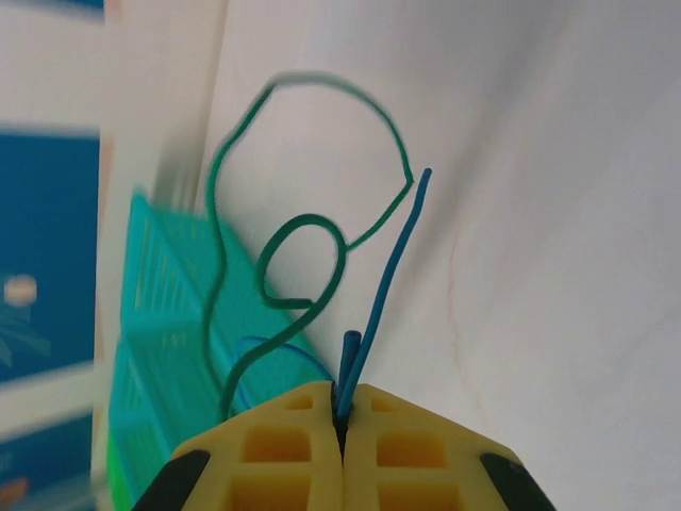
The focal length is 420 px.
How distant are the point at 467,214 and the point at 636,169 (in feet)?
0.317

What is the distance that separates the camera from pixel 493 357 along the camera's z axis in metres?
0.275

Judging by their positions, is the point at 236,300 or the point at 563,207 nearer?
the point at 563,207

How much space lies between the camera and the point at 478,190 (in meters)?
0.269

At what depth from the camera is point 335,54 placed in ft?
1.158

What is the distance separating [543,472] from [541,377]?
61mm

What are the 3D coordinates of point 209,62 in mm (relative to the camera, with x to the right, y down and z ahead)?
(-156, -234, 502)

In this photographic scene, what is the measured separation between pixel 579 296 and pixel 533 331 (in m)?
0.036

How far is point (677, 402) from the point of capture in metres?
0.202

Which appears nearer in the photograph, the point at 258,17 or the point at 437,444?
the point at 437,444

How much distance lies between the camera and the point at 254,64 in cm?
44.8

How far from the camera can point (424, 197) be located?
30.1 centimetres

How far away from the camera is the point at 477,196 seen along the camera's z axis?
27.0 cm

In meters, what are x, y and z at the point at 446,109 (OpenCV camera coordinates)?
(0.072, -0.098, 0.279)

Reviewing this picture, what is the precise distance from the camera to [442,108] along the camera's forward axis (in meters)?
0.281

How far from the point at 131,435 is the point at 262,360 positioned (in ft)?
1.738

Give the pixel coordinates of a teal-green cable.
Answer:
(343, 250)

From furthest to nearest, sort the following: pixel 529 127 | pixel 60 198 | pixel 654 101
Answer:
pixel 60 198, pixel 529 127, pixel 654 101
